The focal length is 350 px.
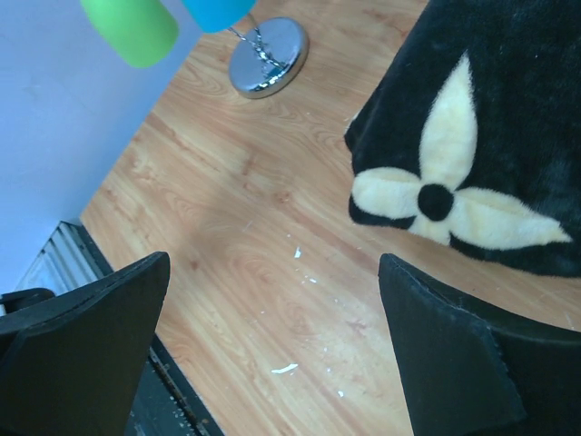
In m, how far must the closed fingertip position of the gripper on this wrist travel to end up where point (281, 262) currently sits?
0.312

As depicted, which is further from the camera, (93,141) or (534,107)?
(93,141)

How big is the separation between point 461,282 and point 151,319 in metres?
0.314

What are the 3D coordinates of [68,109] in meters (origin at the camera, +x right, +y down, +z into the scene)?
(-0.415, -0.201, 0.662)

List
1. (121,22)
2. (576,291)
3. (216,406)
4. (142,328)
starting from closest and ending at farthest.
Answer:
(142,328), (576,291), (121,22), (216,406)

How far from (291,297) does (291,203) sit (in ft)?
0.409

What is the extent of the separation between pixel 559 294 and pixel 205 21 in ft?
1.407

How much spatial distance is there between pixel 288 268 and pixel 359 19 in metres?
0.384

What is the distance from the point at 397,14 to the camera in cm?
49.3

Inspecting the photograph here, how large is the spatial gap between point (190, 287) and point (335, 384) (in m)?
0.254

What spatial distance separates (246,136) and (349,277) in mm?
286

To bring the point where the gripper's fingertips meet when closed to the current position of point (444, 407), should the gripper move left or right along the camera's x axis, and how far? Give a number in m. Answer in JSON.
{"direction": "right", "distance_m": 0.046}

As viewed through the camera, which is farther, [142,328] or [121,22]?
[121,22]

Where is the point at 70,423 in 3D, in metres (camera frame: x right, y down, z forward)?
(-0.052, 0.049, 0.083)

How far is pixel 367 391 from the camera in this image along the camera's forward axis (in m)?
0.360

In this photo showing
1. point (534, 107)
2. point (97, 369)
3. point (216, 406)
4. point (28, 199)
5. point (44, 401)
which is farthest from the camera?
point (28, 199)

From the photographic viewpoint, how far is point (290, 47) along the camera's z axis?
1.809 feet

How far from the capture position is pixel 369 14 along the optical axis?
0.517m

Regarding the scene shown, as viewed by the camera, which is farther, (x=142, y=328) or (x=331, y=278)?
(x=331, y=278)

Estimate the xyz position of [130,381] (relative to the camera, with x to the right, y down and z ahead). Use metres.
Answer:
(-0.051, 0.053, 0.113)

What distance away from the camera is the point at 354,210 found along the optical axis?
0.302m

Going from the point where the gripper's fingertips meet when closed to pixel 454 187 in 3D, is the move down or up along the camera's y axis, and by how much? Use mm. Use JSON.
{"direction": "up", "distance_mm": 39}

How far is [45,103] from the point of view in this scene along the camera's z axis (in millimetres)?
635

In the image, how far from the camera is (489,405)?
0.228 feet

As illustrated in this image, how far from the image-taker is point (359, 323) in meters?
0.385

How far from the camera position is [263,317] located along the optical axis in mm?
445

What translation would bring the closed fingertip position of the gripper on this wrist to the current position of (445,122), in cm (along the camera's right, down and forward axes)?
(11.1, -8.2, 8.4)
